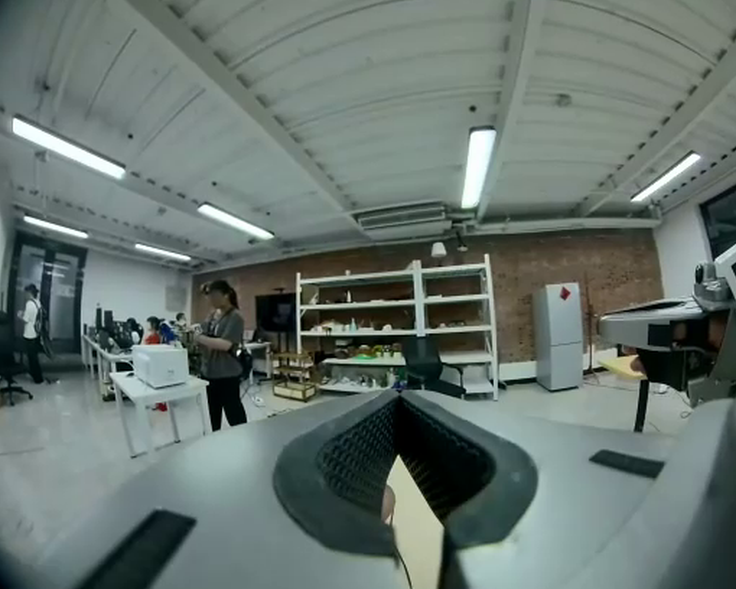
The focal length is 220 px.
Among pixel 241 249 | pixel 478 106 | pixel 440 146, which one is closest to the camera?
pixel 478 106

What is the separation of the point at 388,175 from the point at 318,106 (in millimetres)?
1149

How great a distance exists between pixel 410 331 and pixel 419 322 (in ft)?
0.60

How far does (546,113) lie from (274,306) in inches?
184.58

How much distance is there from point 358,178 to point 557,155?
230.2 cm

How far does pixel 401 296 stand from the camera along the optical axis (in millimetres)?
3488

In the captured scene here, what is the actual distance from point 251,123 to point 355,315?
9.769 feet

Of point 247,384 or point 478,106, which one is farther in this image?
point 247,384

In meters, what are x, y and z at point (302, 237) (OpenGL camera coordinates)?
(-1.290, 1.099, -4.132)

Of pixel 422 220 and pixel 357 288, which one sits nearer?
pixel 422 220

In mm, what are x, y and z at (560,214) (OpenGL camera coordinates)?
(3389, 1420, -2855)

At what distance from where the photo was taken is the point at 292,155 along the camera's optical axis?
1728 millimetres

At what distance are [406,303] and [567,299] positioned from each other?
2.28m

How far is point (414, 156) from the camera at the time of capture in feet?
6.48

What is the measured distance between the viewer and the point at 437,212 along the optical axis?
278.0 cm

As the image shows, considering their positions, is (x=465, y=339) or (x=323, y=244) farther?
(x=323, y=244)

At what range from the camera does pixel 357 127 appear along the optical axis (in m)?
1.62

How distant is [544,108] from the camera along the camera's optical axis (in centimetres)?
109.6

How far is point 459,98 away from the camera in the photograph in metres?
1.22

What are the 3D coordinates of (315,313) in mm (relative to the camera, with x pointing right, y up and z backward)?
(-953, -354, -3930)

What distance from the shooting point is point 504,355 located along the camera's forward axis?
2.92 meters

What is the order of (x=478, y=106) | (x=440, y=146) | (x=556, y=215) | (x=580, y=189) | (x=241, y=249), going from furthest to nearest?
(x=241, y=249) > (x=556, y=215) > (x=580, y=189) > (x=440, y=146) > (x=478, y=106)

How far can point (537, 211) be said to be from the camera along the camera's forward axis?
9.534 ft
